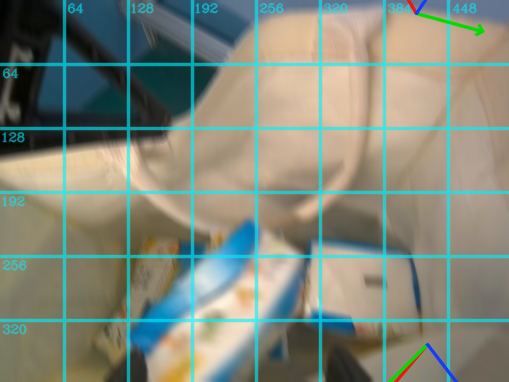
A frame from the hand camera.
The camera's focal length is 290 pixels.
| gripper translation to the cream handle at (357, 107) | Right: 8.6 centimetres, then up: 5.8 centimetres, then forward: 14.3 centimetres |
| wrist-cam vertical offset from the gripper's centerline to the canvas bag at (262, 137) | Up: 2.9 centimetres |
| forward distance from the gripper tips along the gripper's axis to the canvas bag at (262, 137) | 18.3 centimetres |
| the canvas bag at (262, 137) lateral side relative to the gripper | Right |
